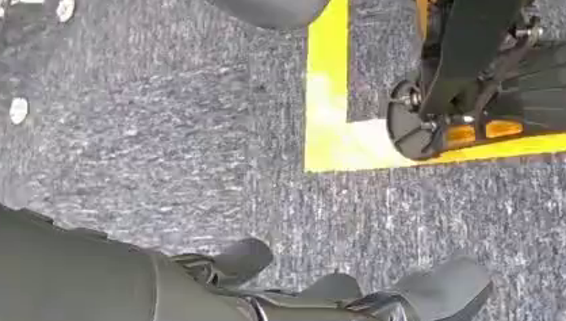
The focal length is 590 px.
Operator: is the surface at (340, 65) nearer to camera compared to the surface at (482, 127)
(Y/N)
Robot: N
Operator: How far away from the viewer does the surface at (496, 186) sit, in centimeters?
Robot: 57.0 cm
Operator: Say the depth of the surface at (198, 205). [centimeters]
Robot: 79.4 cm
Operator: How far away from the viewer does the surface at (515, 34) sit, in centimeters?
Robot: 37.4 cm
